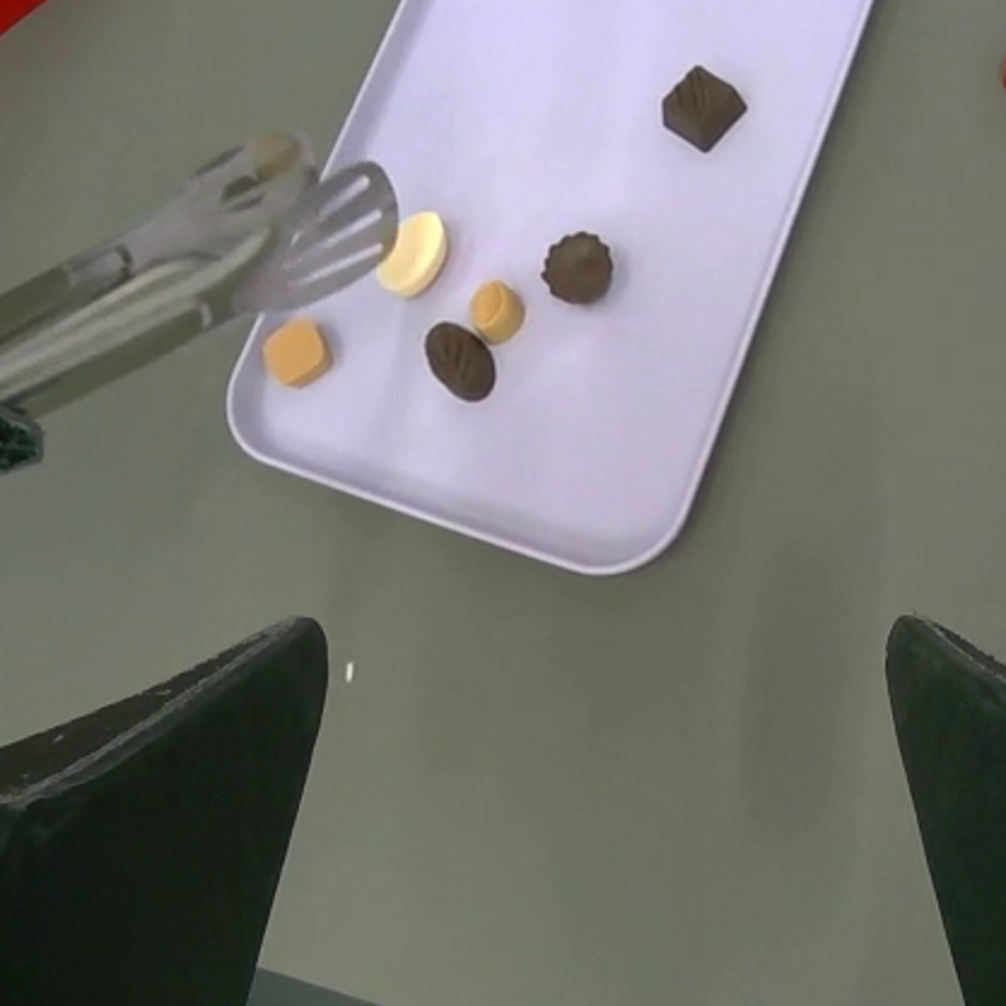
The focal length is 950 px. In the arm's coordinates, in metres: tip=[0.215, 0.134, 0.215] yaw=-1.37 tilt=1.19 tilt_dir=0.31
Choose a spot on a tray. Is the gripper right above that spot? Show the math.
Tray: pixel (539, 42)
Spot straight below the gripper: (764, 728)
Error right in the picture ≈ -0.089 m
Error up in the picture ≈ 0.311 m
Picture right, in the arm's axes = (cos(yaw), sin(yaw)) = (cos(-1.37), sin(-1.37)) = (0.199, -0.980)
Picture up, in the arm's axes = (-sin(yaw), cos(yaw)) = (0.980, 0.199)
Move = error right × picture right + error up × picture up = -0.089 × (0.199, -0.980) + 0.311 × (0.980, 0.199) = (0.287, 0.149) m
Target = tip + move = (0.215, 0.134) + (0.287, 0.149) = (0.502, 0.283) m
Length of the move = √(0.287² + 0.149²) = 0.323 m
Lined up (within 0.02 m)? 0.323 ≥ 0.02, so no
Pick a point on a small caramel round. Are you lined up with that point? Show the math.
Small caramel round: pixel (297, 355)
Spot straight below the gripper: (764, 728)
Error right in the picture ≈ -0.198 m
Error up in the picture ≈ 0.164 m
Picture right, in the arm's axes = (cos(yaw), sin(yaw)) = (cos(-1.37), sin(-1.37)) = (0.199, -0.980)
Picture up, in the arm's axes = (-sin(yaw), cos(yaw)) = (0.980, 0.199)
Move = error right × picture right + error up × picture up = -0.198 × (0.199, -0.980) + 0.164 × (0.980, 0.199) = (0.121, 0.227) m
Target = tip + move = (0.215, 0.134) + (0.121, 0.227) = (0.336, 0.361) m
Length of the move = √(0.121² + 0.227²) = 0.257 m
Lined up (within 0.02 m)? 0.257 ≥ 0.02, so no
